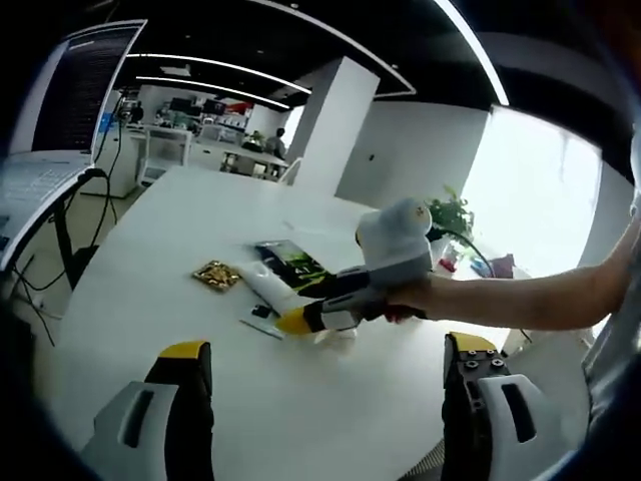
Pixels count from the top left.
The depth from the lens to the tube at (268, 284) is 29.9 cm.
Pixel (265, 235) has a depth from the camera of 48.5 cm.
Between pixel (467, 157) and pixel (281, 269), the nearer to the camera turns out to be pixel (281, 269).
